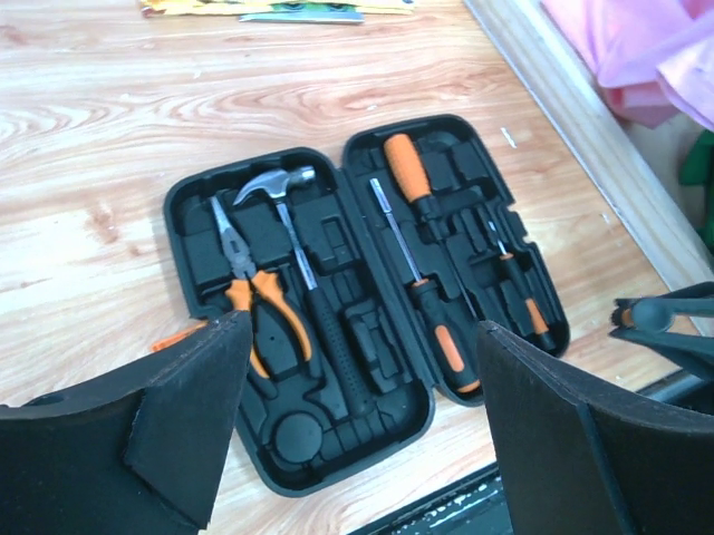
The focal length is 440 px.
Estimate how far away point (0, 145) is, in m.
0.33
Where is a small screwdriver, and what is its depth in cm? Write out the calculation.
Location: (517, 275)
Edges: (491, 221), (550, 348)
Span in the image = sqrt((550 - 491)**2 + (348 - 221)**2) = 140 px
Actual span ~ 12.8 cm
Distance = focal length * actual span / span in the image = 440 * 12.8 / 140 = 40.2 cm
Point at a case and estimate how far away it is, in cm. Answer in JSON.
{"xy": [304, 435], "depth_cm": 32.3}
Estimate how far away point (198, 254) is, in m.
0.32
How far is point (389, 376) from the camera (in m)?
0.35
